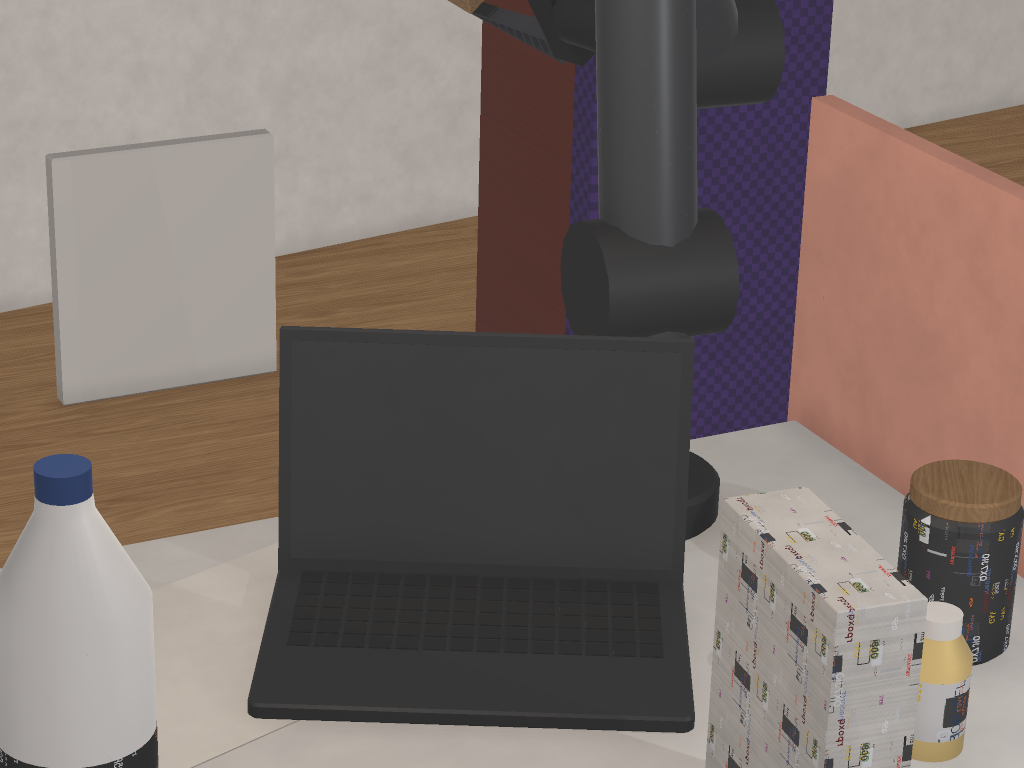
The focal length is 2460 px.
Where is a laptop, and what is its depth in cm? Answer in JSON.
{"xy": [480, 531], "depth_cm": 181.7}
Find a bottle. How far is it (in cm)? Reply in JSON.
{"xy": [942, 686], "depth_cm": 160.3}
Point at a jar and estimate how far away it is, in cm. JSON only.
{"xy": [965, 546], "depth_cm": 170.0}
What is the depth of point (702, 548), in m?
1.904
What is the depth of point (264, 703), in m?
1.647
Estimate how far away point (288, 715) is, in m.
1.648
